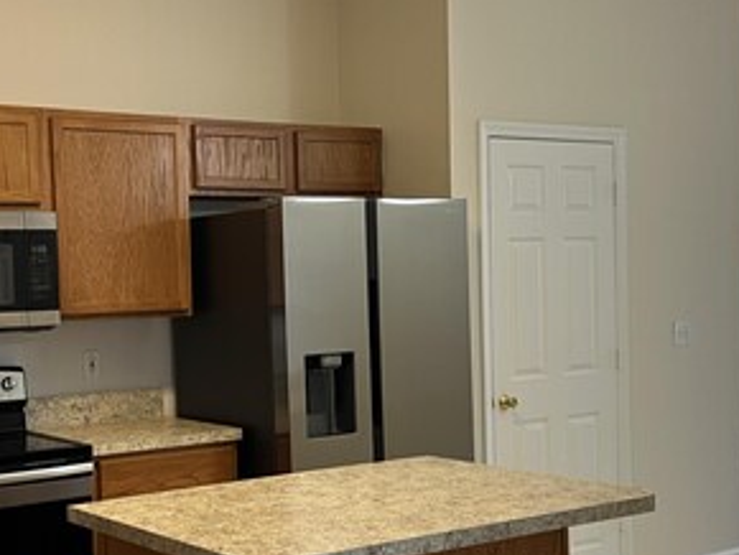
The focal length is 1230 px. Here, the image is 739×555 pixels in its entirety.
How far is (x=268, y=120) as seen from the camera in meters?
5.24

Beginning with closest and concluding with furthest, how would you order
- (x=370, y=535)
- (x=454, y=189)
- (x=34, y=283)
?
(x=370, y=535)
(x=34, y=283)
(x=454, y=189)

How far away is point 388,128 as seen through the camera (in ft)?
17.0

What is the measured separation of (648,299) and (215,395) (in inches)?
83.3

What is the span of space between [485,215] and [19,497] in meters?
2.19

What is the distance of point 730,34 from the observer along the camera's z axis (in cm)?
597

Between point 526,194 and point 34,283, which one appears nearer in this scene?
point 34,283

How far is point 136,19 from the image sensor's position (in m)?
4.86

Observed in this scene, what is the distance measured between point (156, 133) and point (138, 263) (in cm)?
48

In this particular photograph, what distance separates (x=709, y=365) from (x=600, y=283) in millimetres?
838

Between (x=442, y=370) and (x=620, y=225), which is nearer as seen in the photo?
(x=442, y=370)

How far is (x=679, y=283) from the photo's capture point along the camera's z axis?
574cm

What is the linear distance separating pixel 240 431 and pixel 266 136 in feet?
3.93

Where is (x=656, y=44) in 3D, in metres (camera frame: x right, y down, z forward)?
(1.26, -1.03, 5.67)

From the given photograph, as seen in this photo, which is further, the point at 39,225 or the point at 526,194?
the point at 526,194

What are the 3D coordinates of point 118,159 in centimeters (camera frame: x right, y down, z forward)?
(-90, -43, 439)

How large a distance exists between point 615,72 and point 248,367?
7.31ft

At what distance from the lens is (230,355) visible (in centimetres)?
448

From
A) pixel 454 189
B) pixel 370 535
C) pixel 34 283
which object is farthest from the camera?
pixel 454 189

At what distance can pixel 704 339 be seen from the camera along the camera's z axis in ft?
19.2

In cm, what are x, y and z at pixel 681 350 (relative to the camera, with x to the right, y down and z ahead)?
(142, 34, 575)

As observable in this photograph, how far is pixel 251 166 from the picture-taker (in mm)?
4780

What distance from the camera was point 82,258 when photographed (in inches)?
169
